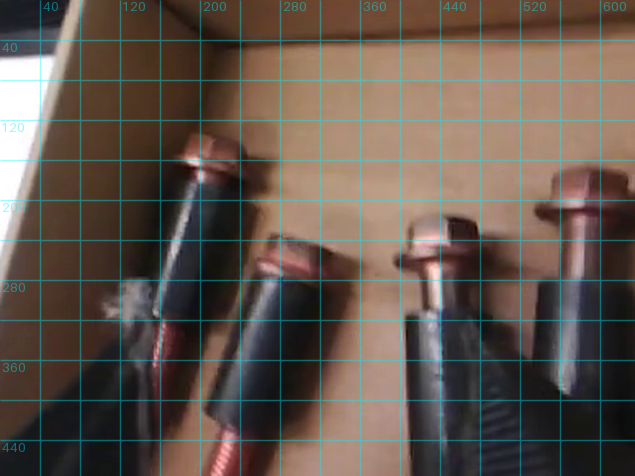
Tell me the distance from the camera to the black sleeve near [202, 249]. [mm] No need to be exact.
190 mm
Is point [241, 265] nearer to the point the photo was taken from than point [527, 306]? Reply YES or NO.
NO
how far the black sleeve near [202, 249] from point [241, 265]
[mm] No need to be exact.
12 mm
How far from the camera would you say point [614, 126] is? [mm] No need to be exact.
173 mm
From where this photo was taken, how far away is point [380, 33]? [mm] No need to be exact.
199 mm
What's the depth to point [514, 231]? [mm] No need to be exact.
175 mm
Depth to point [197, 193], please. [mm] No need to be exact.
192 mm
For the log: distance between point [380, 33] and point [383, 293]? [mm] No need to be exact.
66 mm
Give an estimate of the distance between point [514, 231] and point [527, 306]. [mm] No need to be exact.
17 mm
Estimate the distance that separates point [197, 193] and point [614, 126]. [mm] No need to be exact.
96 mm
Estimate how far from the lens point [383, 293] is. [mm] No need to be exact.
183 mm
